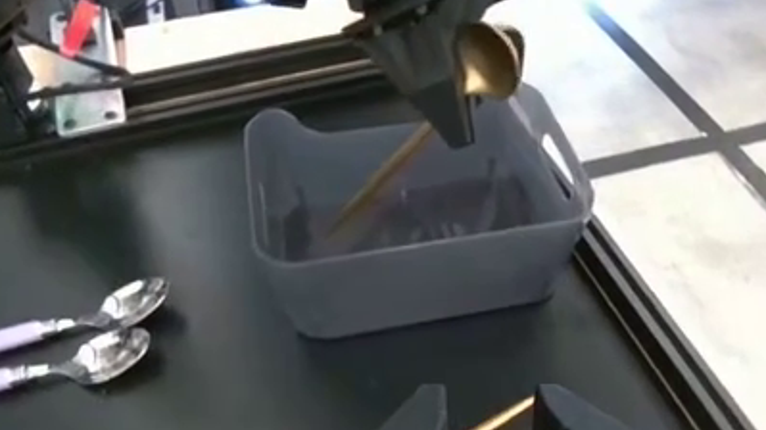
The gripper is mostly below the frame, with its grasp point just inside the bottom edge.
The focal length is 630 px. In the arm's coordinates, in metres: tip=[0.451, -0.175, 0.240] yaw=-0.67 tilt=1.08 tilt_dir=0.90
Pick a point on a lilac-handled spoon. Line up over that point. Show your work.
Lilac-handled spoon: at (137, 298)
Where the gripper would land: below the picture
Offset right in the picture ≈ -0.204 m
Offset up in the picture ≈ 0.204 m
Picture right, in the arm's axes = (cos(yaw), sin(yaw)) = (cos(-0.67), sin(-0.67)) = (0.784, -0.621)
Picture up, in the arm's axes = (-sin(yaw), cos(yaw)) = (0.621, 0.784)
Move = offset right × picture right + offset up × picture up = -0.204 × (0.784, -0.621) + 0.204 × (0.621, 0.784) = (-0.033, 0.287) m
Goal = tip + move = (0.451, -0.175) + (-0.033, 0.287) = (0.418, 0.112) m
Length of the move = √((-0.033)² + 0.287²) = 0.289 m
Lined up before moving (within 0.02 m)? 0.289 ≥ 0.02, so no
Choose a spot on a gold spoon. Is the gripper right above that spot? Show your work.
Gold spoon: at (492, 52)
Where the gripper would land: below the picture
Offset right in the picture ≈ 0.012 m
Offset up in the picture ≈ 0.236 m
Picture right, in the arm's axes = (cos(yaw), sin(yaw)) = (cos(-0.67), sin(-0.67)) = (0.784, -0.621)
Picture up, in the arm's axes = (-sin(yaw), cos(yaw)) = (0.621, 0.784)
Move = offset right × picture right + offset up × picture up = 0.012 × (0.784, -0.621) + 0.236 × (0.621, 0.784) = (0.156, 0.178) m
Goal = tip + move = (0.451, -0.175) + (0.156, 0.178) = (0.607, 0.003) m
Length of the move = √(0.156² + 0.178²) = 0.237 m
Lined up (within 0.02 m)? 0.237 ≥ 0.02, so no
